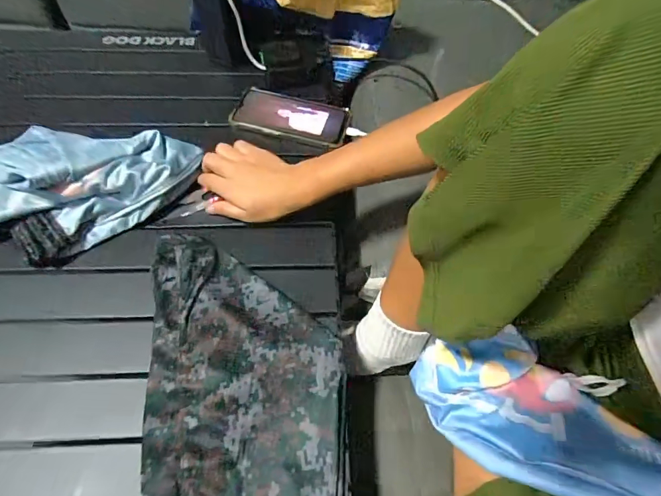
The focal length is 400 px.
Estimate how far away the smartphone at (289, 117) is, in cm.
58.9
